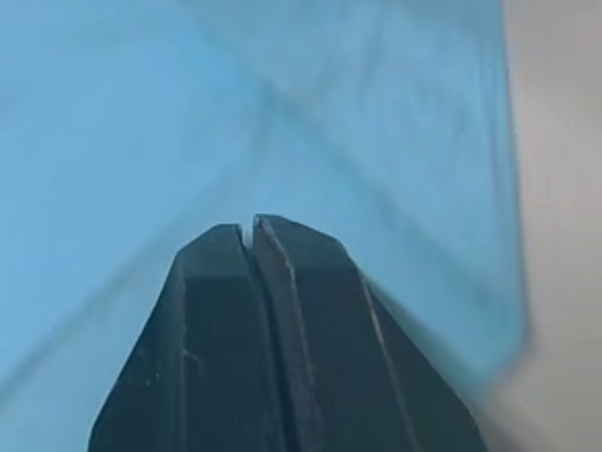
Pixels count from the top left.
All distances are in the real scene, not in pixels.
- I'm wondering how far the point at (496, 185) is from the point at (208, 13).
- 4.9 cm
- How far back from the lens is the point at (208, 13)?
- 12.1 cm
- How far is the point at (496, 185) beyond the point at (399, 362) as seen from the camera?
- 4.0 cm
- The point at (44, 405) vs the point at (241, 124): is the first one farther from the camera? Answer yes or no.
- no
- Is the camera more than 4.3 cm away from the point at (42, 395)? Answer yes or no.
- yes
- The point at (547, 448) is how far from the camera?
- 9.7 cm
